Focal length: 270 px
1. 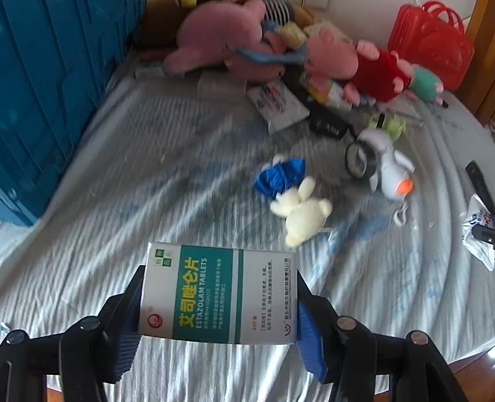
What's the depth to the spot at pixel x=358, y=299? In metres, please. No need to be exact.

About 0.28 metres.

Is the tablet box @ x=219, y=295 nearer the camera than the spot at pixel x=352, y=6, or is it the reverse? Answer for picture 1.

The tablet box @ x=219, y=295.

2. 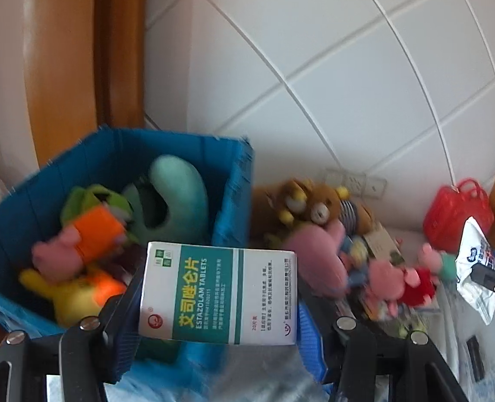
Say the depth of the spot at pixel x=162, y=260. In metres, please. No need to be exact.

About 0.09 metres.

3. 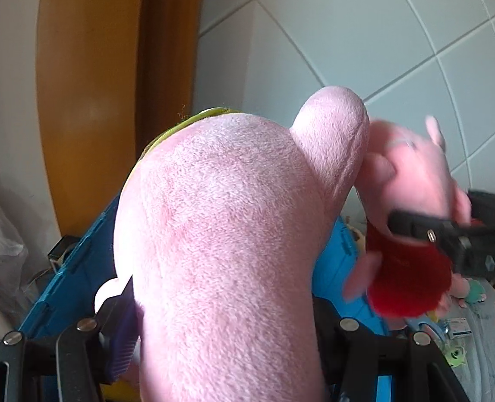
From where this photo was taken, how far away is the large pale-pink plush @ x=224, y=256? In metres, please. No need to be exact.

About 0.09 metres.

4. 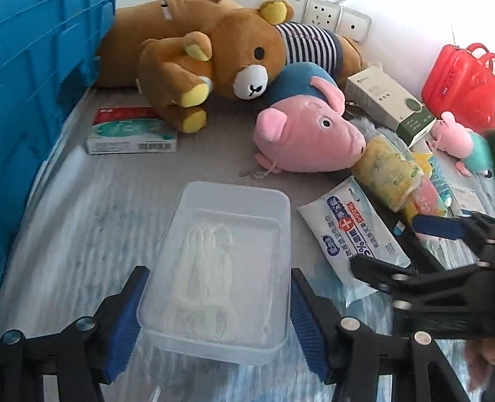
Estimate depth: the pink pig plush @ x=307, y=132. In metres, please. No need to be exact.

About 0.25 metres.

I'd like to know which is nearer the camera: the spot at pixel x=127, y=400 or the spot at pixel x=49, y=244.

The spot at pixel x=127, y=400.

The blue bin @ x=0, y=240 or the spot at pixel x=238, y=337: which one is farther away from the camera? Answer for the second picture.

The blue bin @ x=0, y=240.

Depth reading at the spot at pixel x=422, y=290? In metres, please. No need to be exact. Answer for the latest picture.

About 0.12 metres.

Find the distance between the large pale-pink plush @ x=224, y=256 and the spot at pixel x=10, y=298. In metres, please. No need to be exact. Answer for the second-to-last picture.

About 1.36 metres.

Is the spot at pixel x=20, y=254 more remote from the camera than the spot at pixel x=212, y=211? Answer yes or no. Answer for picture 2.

No.

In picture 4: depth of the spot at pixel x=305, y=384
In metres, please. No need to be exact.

About 0.16 metres.

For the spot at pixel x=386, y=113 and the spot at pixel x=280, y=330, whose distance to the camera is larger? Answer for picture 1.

The spot at pixel x=386, y=113.

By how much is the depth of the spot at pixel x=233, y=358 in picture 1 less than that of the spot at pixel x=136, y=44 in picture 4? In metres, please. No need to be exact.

0.06 metres.

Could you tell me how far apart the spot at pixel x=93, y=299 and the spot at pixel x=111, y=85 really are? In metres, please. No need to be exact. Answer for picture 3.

About 0.47 metres.

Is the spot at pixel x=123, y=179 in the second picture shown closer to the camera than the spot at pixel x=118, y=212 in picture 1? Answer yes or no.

No.

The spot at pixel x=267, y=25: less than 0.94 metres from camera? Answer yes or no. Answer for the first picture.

Yes.

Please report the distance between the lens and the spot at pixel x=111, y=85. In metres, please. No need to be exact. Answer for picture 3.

About 0.51 metres.

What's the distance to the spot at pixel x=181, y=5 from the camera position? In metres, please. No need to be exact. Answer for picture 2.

About 0.62 metres.

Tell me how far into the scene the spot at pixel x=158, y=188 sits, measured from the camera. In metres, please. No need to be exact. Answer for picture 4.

About 0.26 metres.

